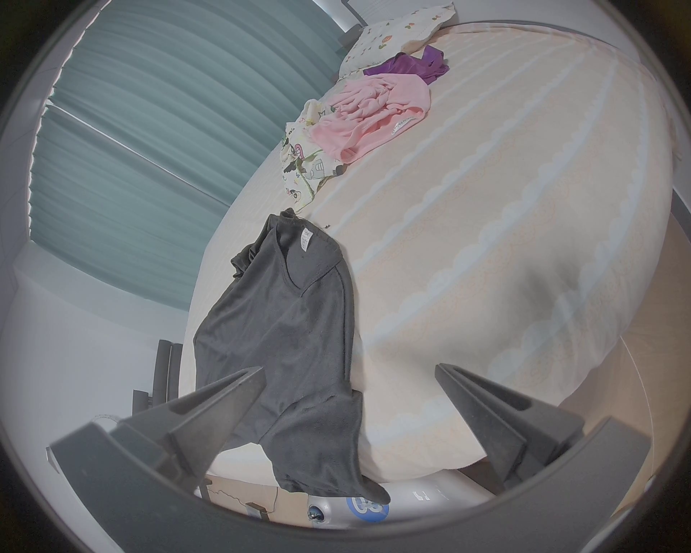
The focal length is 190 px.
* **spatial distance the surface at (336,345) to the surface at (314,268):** 10.9 cm.
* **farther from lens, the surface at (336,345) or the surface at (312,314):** The surface at (312,314).
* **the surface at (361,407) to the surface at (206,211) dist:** 192.9 cm.
